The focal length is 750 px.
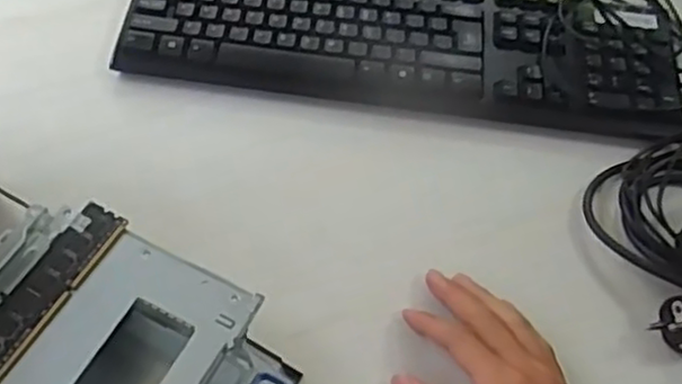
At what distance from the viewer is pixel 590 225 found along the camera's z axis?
548 millimetres

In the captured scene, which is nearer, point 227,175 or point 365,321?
point 365,321

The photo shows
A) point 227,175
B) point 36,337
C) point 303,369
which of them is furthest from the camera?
point 227,175

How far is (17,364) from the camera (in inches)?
15.79

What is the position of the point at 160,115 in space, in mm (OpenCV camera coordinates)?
(-140, -59, 570)

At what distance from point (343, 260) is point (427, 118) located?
0.419ft

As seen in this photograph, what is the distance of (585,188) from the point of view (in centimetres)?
55.8

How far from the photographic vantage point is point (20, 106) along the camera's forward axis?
0.564m

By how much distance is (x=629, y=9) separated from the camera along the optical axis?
2.162ft

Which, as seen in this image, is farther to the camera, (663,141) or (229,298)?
(663,141)

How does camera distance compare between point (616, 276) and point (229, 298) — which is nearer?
point (229, 298)

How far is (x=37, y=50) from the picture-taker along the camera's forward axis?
0.590 metres

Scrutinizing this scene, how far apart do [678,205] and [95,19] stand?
46.9cm

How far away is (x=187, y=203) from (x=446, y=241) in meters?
0.194

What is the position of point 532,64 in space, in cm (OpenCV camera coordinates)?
(15.0, -10.1, 60.1)

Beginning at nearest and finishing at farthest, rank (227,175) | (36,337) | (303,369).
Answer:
1. (36,337)
2. (303,369)
3. (227,175)

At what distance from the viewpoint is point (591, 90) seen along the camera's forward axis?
1.921ft

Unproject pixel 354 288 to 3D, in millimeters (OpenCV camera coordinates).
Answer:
(9, 68, 524)

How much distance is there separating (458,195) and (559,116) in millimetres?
112

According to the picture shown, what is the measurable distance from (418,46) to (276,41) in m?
0.113

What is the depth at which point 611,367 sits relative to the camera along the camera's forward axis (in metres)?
0.504

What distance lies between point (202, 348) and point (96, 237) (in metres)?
0.099

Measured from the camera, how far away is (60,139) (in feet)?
1.828
